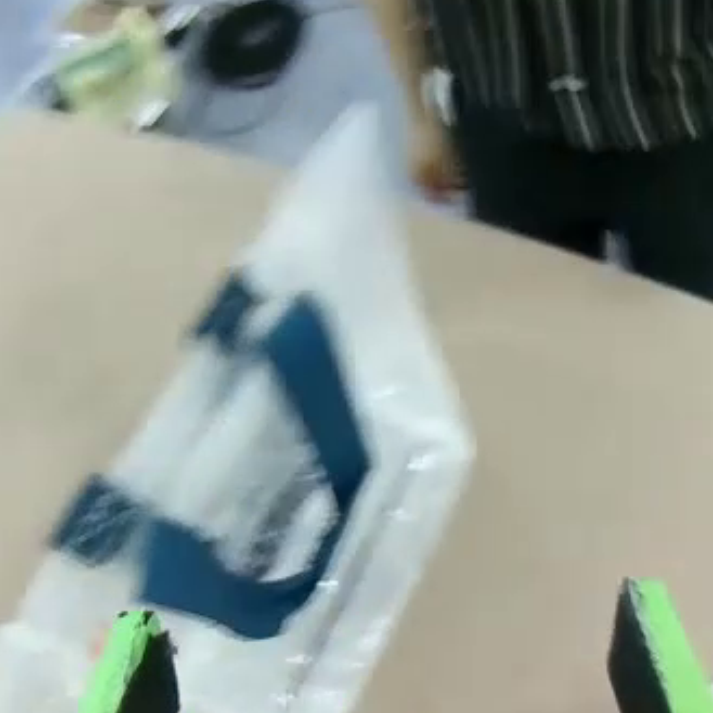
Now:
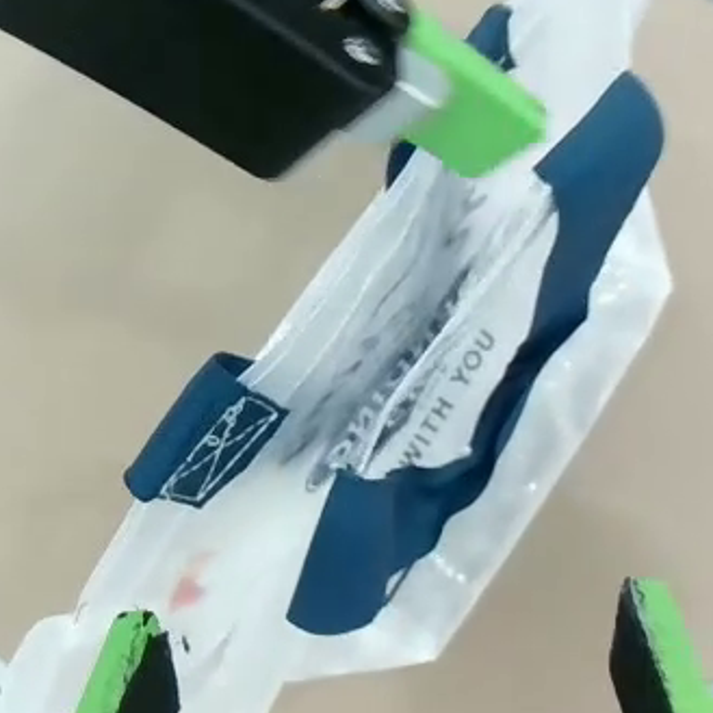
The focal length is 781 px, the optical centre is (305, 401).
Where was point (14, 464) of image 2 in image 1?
out of view
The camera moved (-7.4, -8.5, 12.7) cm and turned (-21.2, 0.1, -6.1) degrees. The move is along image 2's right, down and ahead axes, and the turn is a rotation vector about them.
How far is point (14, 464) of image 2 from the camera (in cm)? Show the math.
Same point in image 1: out of view, so can't triangulate
Depth ≈ 44.6 cm
